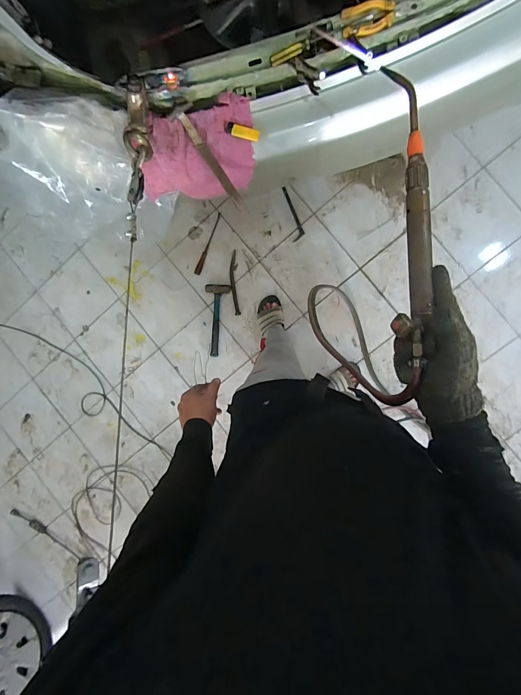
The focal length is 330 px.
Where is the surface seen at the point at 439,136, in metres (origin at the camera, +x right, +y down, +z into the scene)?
(0.758, -0.895, 1.393)

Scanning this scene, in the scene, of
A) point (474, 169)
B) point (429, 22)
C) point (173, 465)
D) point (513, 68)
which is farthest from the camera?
point (474, 169)

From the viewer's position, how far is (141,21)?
0.993 m

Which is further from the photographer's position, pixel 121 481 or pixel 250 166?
pixel 121 481

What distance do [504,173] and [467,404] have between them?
153.1cm

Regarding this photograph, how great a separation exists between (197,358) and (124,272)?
0.552 m

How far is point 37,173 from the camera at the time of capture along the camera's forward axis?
2.710 ft

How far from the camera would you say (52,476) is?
1.708 meters

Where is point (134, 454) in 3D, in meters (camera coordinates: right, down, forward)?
(-0.606, 0.517, 1.584)

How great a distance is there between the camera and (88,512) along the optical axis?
66.10 inches

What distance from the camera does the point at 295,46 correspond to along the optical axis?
0.732 m

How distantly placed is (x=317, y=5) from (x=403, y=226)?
790 mm

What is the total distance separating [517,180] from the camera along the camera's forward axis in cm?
139.3

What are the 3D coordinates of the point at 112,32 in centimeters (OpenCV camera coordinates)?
(-45.1, -95.9, 99.9)

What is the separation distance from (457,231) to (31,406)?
2194mm

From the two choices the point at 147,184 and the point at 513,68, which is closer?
the point at 147,184

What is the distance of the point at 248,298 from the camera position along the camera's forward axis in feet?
4.919

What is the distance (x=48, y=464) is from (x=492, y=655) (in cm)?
195.2

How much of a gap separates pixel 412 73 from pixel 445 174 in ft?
2.634

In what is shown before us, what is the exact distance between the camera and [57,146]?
81.3 cm

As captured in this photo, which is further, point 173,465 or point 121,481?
point 121,481

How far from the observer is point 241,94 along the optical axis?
0.790 m

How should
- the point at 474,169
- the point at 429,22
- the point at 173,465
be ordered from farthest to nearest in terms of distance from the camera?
the point at 474,169
the point at 429,22
the point at 173,465
